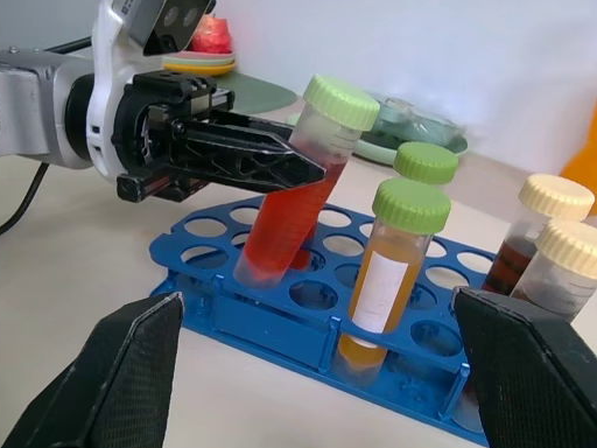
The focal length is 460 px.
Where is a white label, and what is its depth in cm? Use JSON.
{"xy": [386, 273], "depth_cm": 21.2}
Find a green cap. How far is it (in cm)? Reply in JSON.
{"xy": [339, 100], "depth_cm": 19.2}
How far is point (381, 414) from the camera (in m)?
0.258
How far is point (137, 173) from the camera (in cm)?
22.4
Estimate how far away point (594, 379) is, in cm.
6.4
